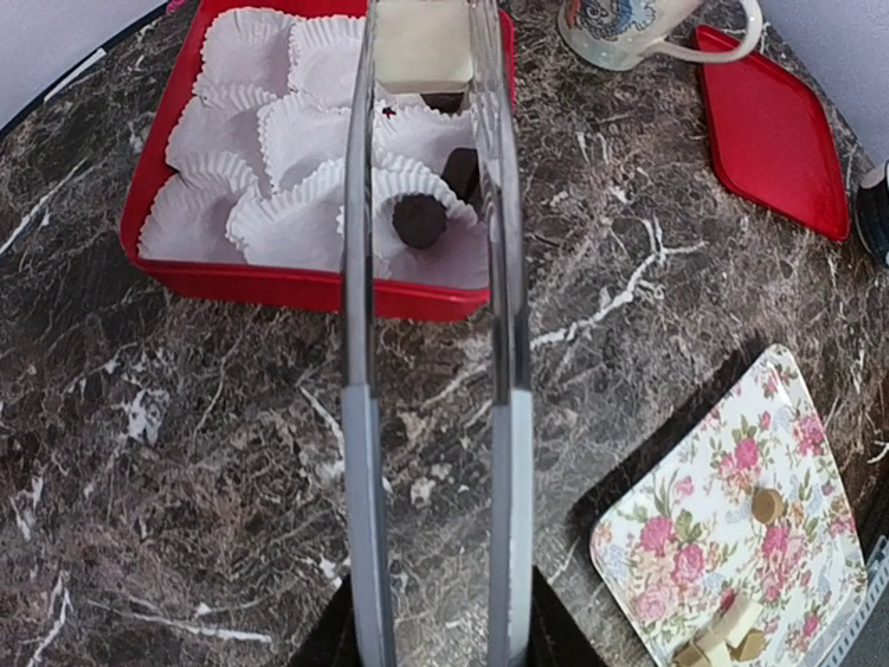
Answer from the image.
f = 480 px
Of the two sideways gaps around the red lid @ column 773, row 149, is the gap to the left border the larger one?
yes
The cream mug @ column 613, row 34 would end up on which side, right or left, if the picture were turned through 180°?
left
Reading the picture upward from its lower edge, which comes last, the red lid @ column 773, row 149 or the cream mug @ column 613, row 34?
the cream mug
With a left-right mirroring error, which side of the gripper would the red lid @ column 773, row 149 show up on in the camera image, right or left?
left
